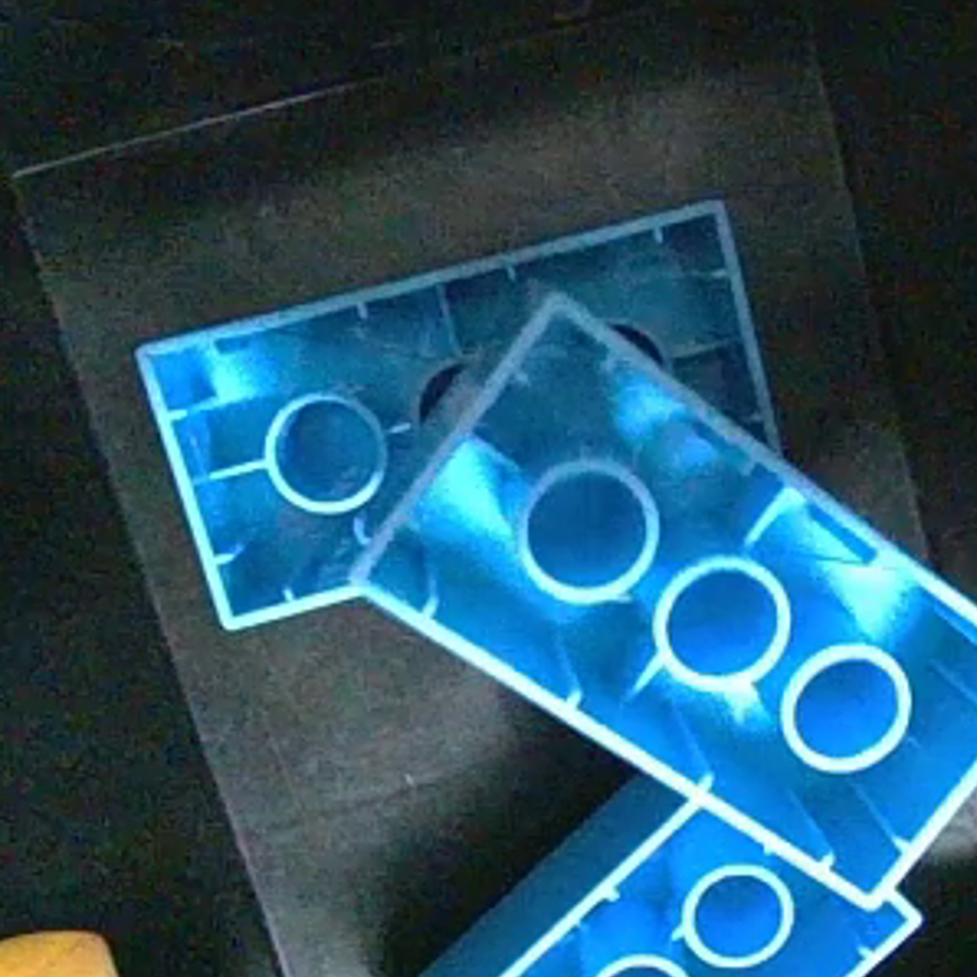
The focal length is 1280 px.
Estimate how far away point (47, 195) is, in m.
0.150
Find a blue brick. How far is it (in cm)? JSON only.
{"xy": [660, 958], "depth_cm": 14.5}
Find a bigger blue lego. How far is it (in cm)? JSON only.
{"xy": [595, 539], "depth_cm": 12.5}
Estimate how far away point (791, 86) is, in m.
0.156
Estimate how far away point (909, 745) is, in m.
0.133
